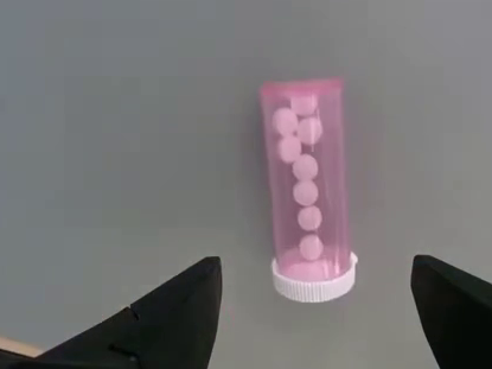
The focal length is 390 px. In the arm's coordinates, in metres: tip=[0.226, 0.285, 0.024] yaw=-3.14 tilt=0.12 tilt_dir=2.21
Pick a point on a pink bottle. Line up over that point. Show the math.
Pink bottle: at (317, 260)
Spot straight below the gripper: (320, 251)
Gap right in the image ~ -0.001 m
Gap up in the image ~ -0.002 m
Image right, in the arm's axes = (cos(yaw), sin(yaw)) = (cos(-3.14), sin(-3.14)) = (-1.000, -0.002)
Image up, in the arm's axes = (-sin(yaw), cos(yaw)) = (0.002, -1.000)
Move = gap right * image right + gap up * image up = -0.001 * (-1.000, -0.002) + (-0.002) * (0.002, -1.000) = (0.001, 0.002) m
Goal = tip + move = (0.226, 0.285) + (0.001, 0.002) = (0.227, 0.287) m
Distance to move = sqrt(0.001**2 + 0.002**2) = 0.002 m
Lined up to begin with (within 0.02 m)? 0.002 < 0.02, so yes
